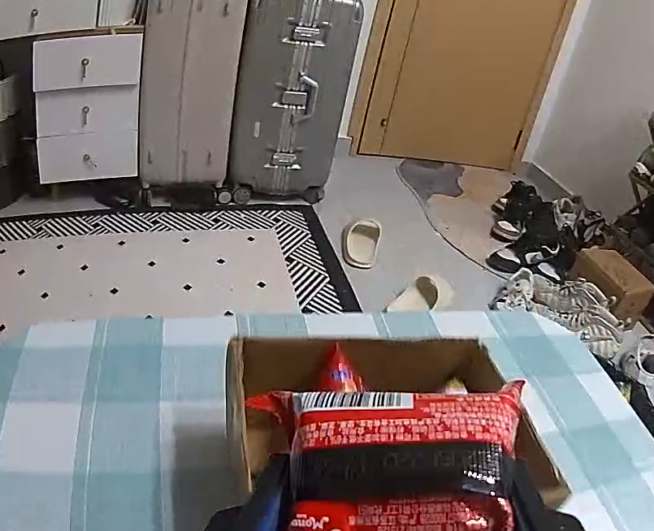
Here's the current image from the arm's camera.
| distance camera to the surface at (x=227, y=119) | 184 cm |
| straight-line distance the surface at (x=275, y=277) to the surface at (x=604, y=106) | 199 cm |
| the surface at (x=543, y=527) distance to camera | 8 cm |
| deeper of the surface at (x=49, y=28) and the surface at (x=604, y=106) | the surface at (x=604, y=106) |
| the surface at (x=460, y=180) distance to camera | 266 cm |
